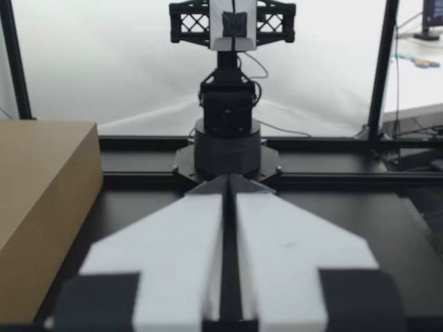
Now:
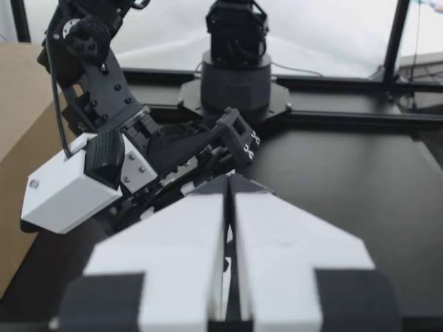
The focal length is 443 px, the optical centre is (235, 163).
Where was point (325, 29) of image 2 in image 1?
[311, 92]
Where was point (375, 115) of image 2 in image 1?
[362, 174]
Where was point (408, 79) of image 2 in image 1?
[392, 137]
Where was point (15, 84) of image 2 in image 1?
[17, 163]
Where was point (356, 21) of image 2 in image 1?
[339, 83]
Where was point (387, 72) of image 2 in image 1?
[371, 130]
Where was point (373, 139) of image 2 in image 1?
[362, 198]
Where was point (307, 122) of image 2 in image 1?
[298, 184]
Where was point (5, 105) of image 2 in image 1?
[9, 186]
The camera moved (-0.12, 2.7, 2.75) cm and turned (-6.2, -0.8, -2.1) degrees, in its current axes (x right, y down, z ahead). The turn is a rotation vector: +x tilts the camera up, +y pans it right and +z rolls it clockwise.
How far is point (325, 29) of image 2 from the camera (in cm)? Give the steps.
Match in image 1: (311, 92)
Lens distortion: small
Without the rotation = (311, 92) rotated by (6.2, 0.8, 2.1) degrees = (323, 45)
Shift in y = 45 − 29 = 16 px
Pixels from centre = 45 − 163 = -118 px
Depth = (focal length × move down − pixels from centre × move ahead) / shift = (443 × 2.7 − (-118) × 2.75) / 16 = (1196.1 − (-324.5)) / 16 = 1520.6 / 16 = 95.0 cm
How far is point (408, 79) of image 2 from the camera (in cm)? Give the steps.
Match in image 1: (392, 137)
Lens distortion: small
Without the rotation = (392, 137) rotated by (6.2, 0.8, 2.1) degrees = (403, 94)
Shift in y = 94 − 79 = 15 px
Pixels from centre = 94 − 163 = -69 px
Depth = (focal length × move down − pixels from centre × move ahead) / shift = (443 × 2.7 − (-69) × 2.75) / 15 = (1196.1 − (-189.75)) / 15 = 1385.85 / 15 = 92.4 cm
